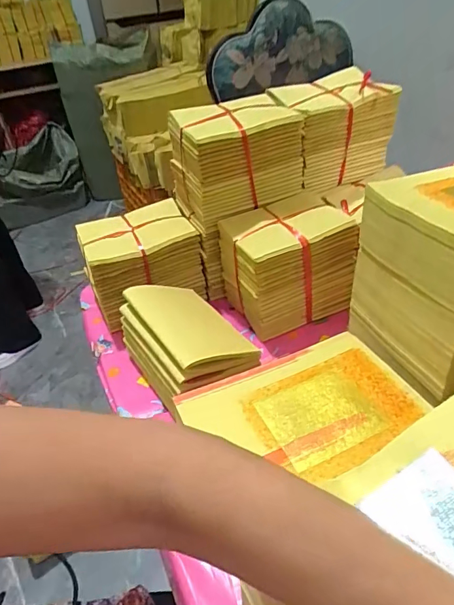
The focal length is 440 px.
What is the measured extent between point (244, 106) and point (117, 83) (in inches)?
59.58

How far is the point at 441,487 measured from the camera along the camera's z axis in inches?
11.62

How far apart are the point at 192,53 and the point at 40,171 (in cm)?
103.8

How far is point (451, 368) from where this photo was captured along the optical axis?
420 mm

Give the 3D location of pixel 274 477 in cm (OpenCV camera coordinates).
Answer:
(2.3, 8.6, 21.6)

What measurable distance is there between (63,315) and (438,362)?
1.741 metres

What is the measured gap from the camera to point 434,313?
424mm

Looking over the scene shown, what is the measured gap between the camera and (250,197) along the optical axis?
2.017ft

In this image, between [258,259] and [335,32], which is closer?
[258,259]

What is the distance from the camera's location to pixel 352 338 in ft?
1.696

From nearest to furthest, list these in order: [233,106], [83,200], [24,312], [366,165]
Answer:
[233,106]
[366,165]
[24,312]
[83,200]

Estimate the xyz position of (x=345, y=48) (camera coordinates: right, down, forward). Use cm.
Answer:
(34.4, -73.8, 126.9)

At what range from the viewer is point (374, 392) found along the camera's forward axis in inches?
18.05

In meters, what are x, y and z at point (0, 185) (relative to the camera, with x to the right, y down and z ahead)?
(-1.271, -0.659, 2.456)

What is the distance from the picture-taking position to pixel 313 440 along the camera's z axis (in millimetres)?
422

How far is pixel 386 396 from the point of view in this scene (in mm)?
453

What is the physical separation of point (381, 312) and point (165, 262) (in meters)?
0.307

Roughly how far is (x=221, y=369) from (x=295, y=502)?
0.302 m

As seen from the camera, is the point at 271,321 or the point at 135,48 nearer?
the point at 271,321

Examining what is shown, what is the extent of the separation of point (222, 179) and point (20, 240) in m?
2.064

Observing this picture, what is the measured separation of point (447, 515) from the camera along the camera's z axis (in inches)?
11.26

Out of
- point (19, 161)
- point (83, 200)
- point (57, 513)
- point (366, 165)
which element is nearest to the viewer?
point (57, 513)

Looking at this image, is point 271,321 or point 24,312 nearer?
point 271,321
